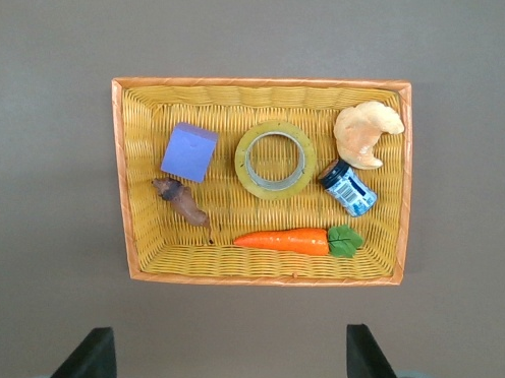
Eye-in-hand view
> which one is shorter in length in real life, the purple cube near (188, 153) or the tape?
The purple cube.
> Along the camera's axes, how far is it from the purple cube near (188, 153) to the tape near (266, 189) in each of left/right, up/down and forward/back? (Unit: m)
Right: 0.104 meters, down: 0.048 meters, forward: 0.037 meters.
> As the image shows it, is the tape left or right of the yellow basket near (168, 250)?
Right.
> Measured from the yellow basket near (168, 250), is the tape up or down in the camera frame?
Up.
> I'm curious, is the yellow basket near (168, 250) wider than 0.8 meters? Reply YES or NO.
NO.
